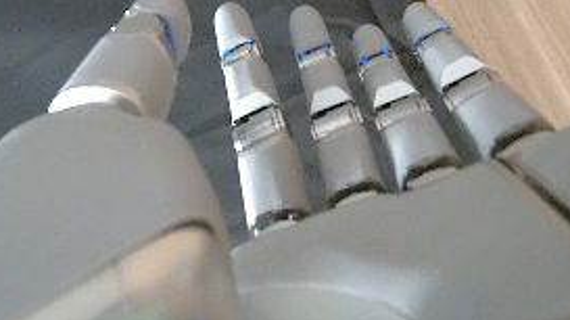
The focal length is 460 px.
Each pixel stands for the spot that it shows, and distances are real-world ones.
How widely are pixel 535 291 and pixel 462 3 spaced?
0.380 meters

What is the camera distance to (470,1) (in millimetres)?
372

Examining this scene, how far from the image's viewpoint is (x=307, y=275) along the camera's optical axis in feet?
0.217

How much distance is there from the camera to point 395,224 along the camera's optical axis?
0.227ft

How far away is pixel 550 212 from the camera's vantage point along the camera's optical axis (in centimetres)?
6.8

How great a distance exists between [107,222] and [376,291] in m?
0.034

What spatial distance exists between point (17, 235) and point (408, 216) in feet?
0.165

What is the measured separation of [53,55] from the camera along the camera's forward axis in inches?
22.91

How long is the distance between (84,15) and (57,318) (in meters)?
0.608

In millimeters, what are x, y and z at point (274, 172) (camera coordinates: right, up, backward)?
(-3, -2, -117)

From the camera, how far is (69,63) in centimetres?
57.6

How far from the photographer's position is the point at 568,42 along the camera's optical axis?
26.0 cm

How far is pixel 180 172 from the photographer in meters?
0.058

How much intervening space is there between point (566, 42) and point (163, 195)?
0.914 ft

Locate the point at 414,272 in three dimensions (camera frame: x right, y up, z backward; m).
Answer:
(0.017, -0.013, -0.064)

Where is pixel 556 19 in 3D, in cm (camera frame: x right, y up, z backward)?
(15.6, 7.5, -26.2)

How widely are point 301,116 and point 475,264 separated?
0.452m

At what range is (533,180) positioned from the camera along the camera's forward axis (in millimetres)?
73
